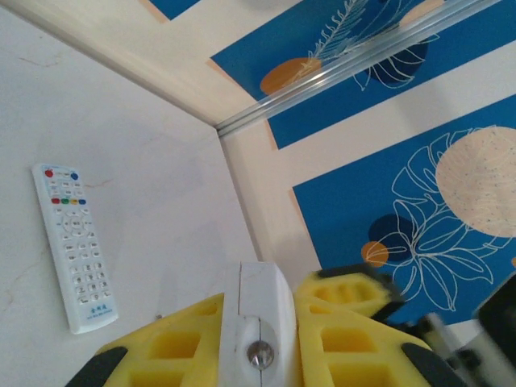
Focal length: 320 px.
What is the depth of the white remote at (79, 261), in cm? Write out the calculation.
Actual span ~ 18.0 cm
Endpoints: (56, 165), (96, 328)
Apparent span = sqrt((96 - 56)**2 + (328 - 165)**2) = 168 px
Distance = focal length * actual span / apparent span = 320 * 18.0 / 168 = 34.3 cm
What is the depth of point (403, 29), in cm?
74.7
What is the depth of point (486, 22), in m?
0.71
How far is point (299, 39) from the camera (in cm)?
67.3
